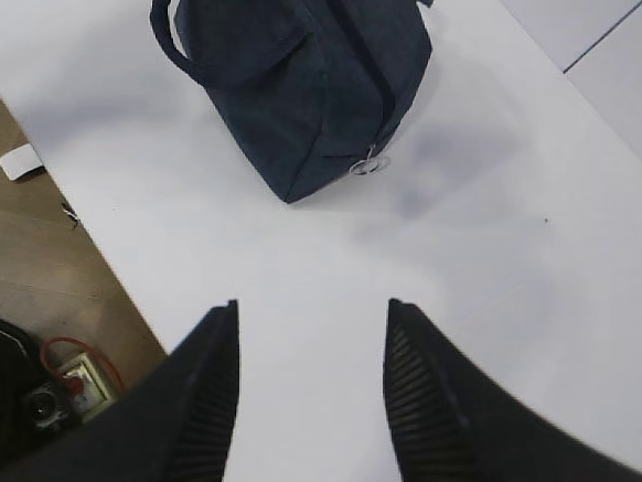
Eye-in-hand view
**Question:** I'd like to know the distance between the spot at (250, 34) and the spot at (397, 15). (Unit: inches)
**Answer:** I get 4.3 inches.

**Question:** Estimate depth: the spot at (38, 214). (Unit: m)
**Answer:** 1.224 meters or so.

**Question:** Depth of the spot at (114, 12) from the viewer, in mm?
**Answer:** It's roughly 550 millimeters from the lens.

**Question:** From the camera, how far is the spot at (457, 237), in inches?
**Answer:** Close to 21.9 inches.

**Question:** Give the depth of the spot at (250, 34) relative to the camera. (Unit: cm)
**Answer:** Around 40.4 centimeters.

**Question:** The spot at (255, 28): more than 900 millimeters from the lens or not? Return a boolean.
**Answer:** false

